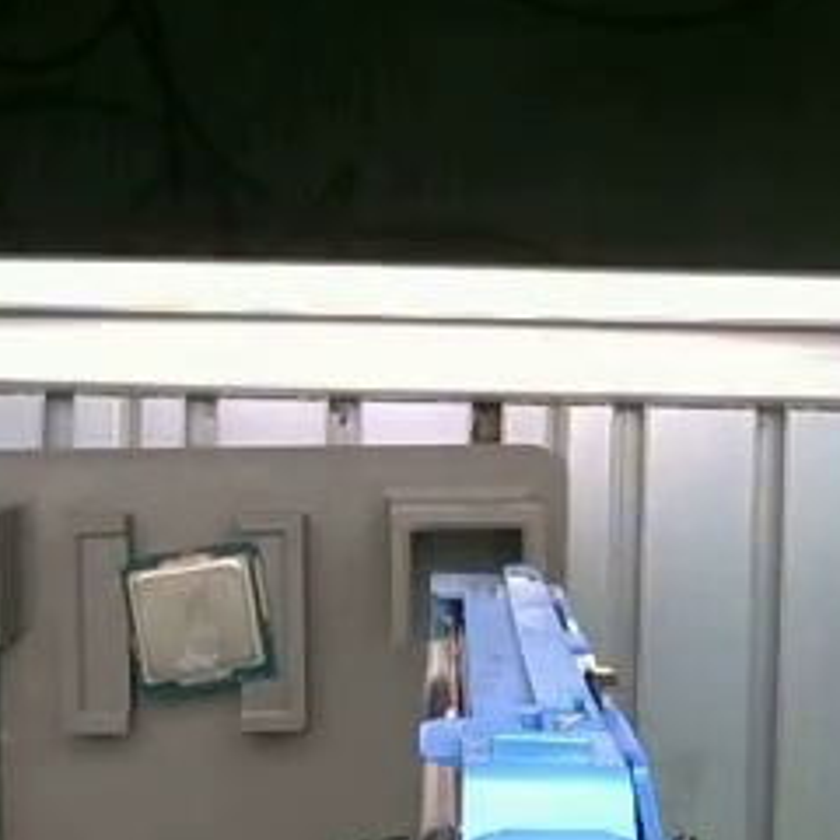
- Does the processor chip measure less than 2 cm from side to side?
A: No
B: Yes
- A
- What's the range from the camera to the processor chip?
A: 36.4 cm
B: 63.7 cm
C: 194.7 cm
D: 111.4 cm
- A
